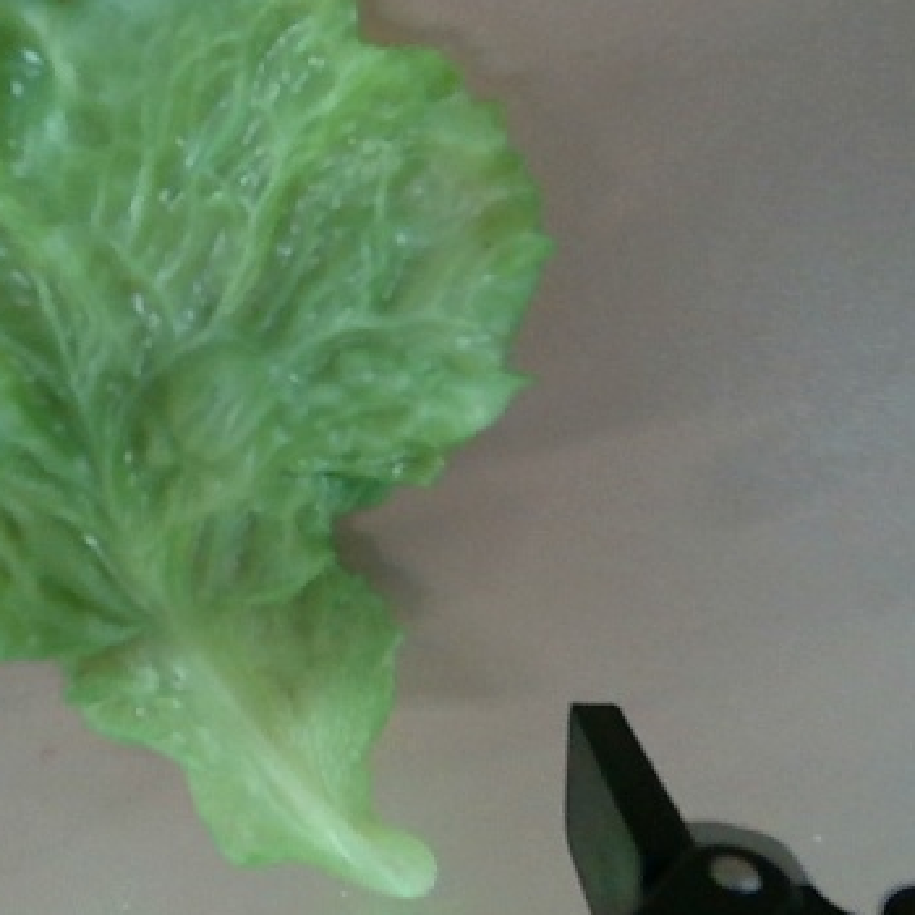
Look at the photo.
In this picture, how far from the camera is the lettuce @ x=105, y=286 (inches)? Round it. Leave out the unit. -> 5
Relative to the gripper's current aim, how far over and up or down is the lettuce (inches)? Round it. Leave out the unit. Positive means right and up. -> [-1, +3]
